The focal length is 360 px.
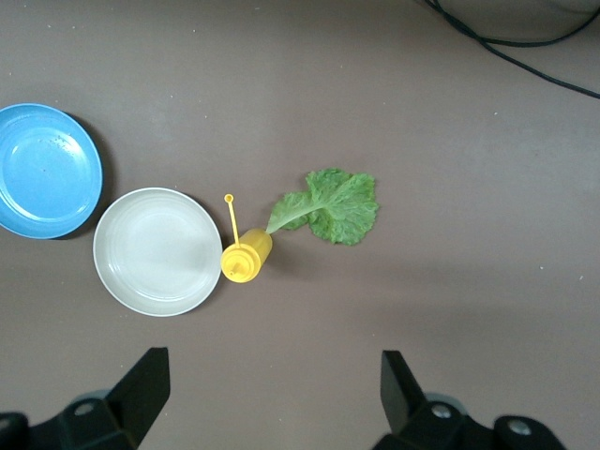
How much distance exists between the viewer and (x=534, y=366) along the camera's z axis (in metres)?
0.586

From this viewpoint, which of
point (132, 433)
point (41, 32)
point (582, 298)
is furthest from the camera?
point (582, 298)

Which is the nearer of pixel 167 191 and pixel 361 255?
pixel 167 191

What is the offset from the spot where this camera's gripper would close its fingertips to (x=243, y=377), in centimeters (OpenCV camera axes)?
(-8.7, 18.9, 43.4)

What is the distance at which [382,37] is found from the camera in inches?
20.64

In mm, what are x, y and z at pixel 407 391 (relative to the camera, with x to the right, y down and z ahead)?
(34, 53, 116)

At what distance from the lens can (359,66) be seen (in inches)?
20.87

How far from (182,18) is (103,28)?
0.119 metres

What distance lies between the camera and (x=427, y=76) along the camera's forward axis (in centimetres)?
53.0

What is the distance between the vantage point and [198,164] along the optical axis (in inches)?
21.78

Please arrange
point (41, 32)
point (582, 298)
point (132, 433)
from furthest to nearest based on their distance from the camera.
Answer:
1. point (582, 298)
2. point (41, 32)
3. point (132, 433)

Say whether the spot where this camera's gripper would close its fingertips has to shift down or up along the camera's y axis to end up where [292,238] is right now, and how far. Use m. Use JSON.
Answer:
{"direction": "up", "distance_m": 0.041}

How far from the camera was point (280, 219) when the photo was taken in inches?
21.27

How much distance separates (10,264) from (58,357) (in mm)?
170

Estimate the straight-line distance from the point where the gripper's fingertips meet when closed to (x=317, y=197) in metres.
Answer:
0.388

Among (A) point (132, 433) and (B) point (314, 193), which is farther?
(B) point (314, 193)

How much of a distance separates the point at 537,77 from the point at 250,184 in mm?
453

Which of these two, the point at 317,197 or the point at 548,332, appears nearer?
the point at 317,197

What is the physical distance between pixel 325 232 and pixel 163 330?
1.016ft

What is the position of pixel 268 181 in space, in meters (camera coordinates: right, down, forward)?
(-0.051, -0.069, 0.555)

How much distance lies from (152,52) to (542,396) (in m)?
0.822

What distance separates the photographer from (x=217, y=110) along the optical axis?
0.542m

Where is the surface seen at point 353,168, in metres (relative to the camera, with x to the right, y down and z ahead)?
(0.078, -0.089, 0.551)

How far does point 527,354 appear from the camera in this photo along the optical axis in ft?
1.915

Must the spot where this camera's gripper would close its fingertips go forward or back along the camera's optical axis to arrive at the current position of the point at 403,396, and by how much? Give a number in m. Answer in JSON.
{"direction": "back", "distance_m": 0.049}

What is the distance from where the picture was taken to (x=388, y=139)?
0.544 metres

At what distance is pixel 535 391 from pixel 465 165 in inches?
15.43
